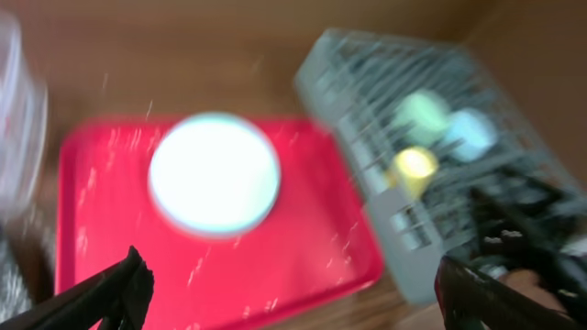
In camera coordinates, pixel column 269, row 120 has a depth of 511 mm.
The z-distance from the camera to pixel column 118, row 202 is 364 mm.
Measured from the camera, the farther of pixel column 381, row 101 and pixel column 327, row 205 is pixel column 381, row 101.
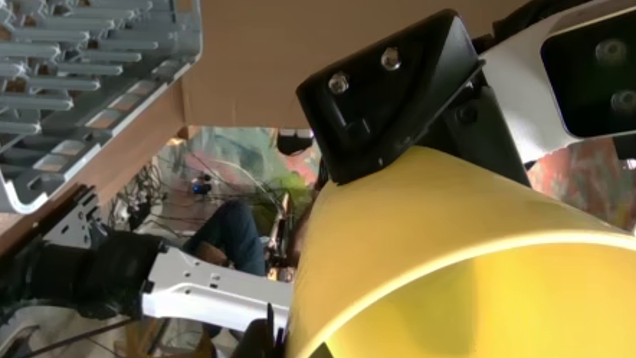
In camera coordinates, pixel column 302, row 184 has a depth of 2870 mm.
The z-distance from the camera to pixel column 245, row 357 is 74 mm.
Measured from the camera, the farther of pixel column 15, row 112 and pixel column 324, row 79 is pixel column 15, row 112.
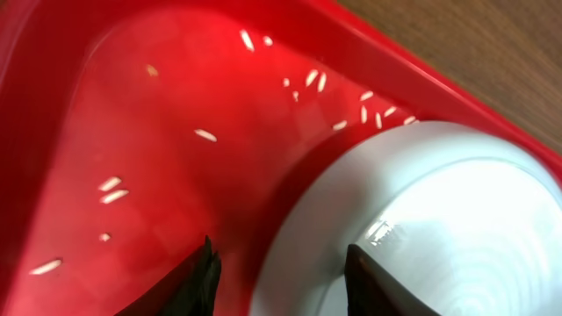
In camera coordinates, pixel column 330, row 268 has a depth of 97 mm.
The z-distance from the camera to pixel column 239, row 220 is 104 mm.
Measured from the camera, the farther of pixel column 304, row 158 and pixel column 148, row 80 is pixel column 304, row 158.
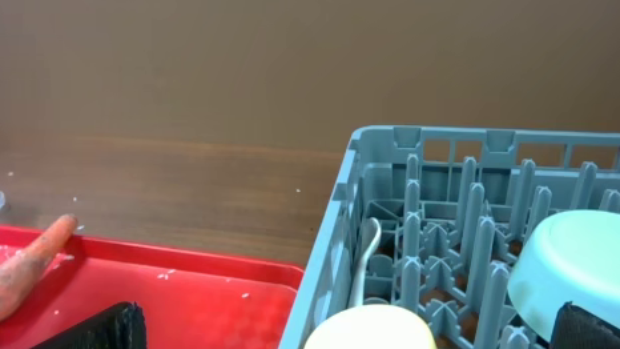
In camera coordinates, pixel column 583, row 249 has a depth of 255 mm.
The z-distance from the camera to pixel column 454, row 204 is 437 mm.
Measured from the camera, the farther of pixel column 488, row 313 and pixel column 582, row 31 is pixel column 582, row 31.
